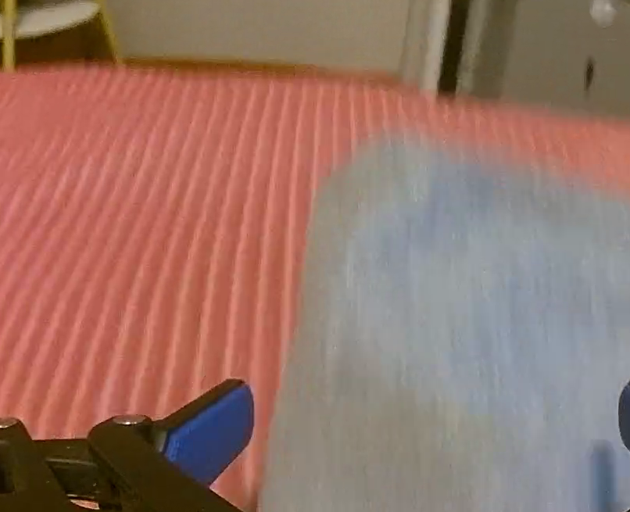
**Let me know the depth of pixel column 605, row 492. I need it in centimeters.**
15.1cm.

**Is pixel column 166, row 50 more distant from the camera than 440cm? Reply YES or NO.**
NO.

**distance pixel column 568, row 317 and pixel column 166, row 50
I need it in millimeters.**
1855mm.

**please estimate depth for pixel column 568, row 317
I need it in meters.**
0.204m.

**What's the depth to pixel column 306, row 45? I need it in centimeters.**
176.9cm.

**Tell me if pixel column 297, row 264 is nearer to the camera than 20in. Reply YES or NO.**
YES.

